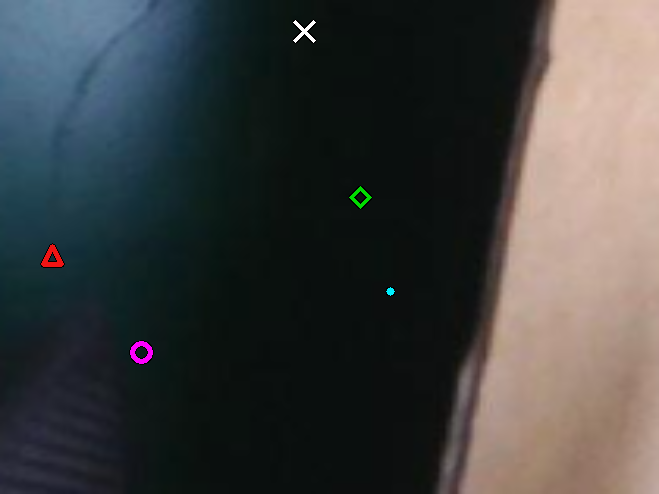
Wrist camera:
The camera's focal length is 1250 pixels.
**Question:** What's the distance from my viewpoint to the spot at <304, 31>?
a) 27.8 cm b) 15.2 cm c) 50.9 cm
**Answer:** b)

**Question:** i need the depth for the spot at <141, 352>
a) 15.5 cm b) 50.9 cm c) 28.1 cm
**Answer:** a)

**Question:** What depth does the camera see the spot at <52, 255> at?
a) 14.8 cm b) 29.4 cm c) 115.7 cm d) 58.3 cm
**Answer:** a)

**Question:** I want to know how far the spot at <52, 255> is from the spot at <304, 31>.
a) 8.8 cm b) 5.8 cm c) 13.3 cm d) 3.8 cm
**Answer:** d)

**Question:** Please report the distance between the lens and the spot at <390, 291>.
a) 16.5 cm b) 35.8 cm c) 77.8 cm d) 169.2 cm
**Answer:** a)

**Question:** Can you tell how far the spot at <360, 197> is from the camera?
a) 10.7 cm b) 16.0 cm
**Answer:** b)

